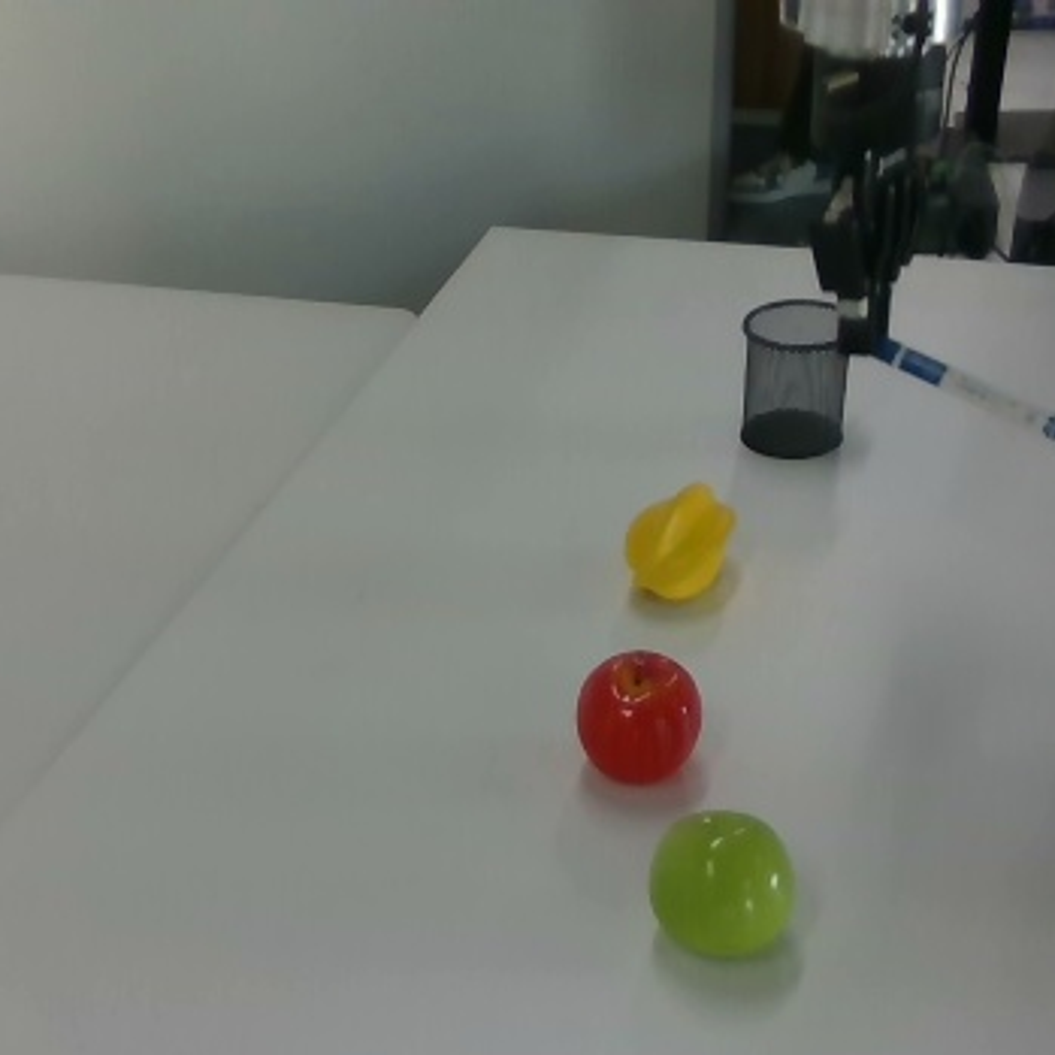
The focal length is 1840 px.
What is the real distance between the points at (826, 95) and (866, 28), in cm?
4.8
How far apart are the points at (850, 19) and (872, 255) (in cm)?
14.0
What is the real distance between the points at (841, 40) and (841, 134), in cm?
5.3
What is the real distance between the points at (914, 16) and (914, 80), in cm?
3.7
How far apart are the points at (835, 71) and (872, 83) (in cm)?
2.4
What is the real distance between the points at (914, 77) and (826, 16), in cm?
6.1
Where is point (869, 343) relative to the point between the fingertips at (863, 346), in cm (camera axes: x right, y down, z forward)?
-0.1, 0.2, -2.0
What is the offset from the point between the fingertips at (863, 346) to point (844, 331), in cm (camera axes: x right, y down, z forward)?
-1.7, -0.5, -2.1
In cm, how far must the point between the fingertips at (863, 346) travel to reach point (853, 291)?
6.2
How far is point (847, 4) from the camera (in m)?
1.03
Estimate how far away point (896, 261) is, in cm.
114.4
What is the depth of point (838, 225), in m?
1.07
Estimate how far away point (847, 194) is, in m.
1.08
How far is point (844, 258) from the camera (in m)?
1.09
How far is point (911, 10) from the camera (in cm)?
102.8
